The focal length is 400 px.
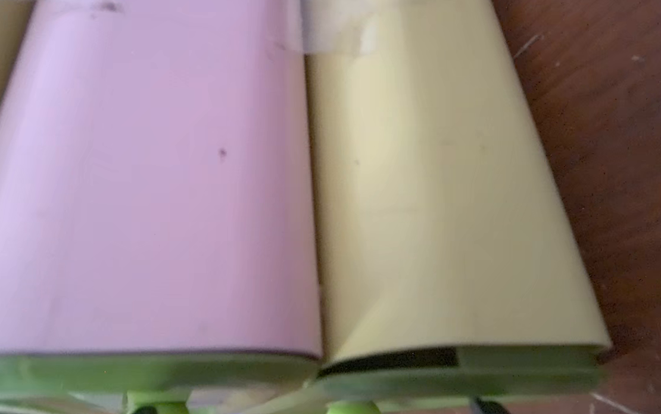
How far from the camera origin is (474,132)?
0.320 ft

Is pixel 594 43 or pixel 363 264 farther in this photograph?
pixel 594 43

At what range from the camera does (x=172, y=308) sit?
6.9cm

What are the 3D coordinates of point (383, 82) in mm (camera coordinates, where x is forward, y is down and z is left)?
(99, -29, -13)

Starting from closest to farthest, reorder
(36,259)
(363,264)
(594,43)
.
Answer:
(36,259) < (363,264) < (594,43)

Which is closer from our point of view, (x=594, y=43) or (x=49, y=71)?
(x=49, y=71)

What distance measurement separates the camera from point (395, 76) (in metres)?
0.100

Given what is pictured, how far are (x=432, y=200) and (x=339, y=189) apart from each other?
20 millimetres

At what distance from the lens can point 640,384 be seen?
97mm

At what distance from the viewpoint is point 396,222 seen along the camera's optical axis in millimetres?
87

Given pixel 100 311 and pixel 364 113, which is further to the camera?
pixel 364 113

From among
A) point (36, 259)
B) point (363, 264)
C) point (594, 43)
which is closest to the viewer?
point (36, 259)

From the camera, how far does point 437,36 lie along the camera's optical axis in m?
0.108

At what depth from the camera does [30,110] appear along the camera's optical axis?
0.076 m

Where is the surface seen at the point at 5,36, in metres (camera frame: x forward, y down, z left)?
(0.085, -0.036, 0.074)

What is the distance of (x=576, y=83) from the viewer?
4.56 inches

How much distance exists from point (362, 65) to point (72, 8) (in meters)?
0.068

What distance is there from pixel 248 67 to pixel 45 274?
0.187 ft

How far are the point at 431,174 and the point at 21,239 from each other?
0.081 meters

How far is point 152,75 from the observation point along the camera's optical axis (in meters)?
0.083

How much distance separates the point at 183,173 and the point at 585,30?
11.2 centimetres

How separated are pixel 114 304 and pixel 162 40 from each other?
0.178 feet

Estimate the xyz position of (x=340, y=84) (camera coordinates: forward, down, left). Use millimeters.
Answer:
(102, -29, -2)
